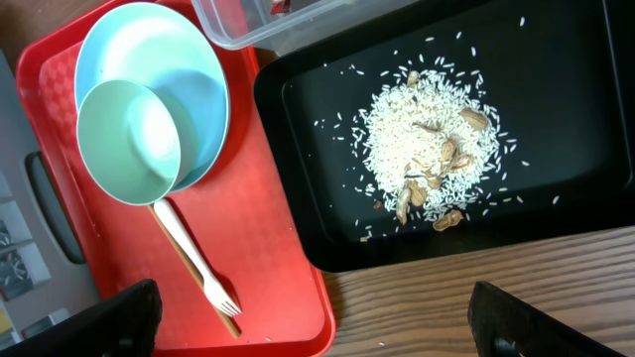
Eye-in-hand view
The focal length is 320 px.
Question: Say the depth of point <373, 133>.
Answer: 28.2 cm

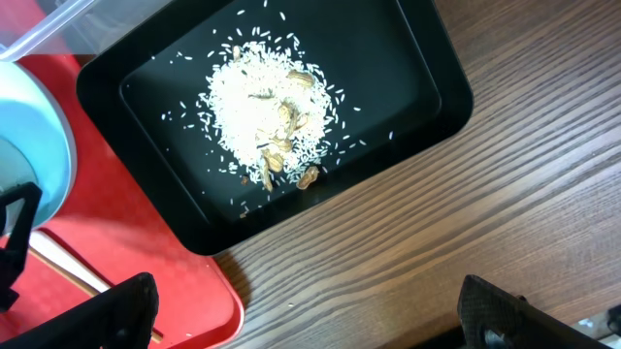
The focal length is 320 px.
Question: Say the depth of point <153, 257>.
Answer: 33.4 cm

